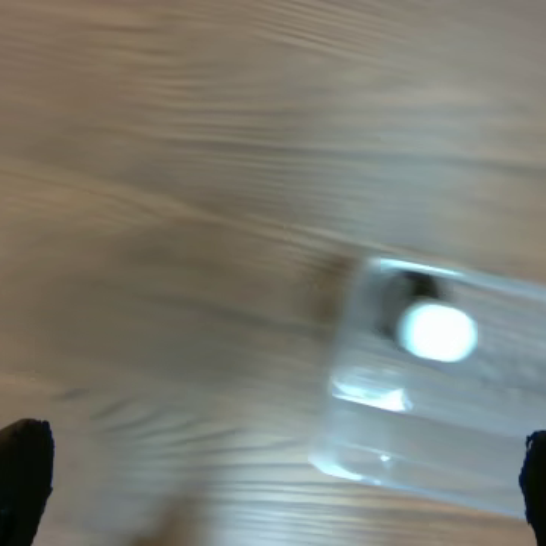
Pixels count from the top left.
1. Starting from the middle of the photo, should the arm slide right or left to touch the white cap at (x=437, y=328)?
Right.
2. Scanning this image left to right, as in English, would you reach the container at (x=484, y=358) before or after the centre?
After.
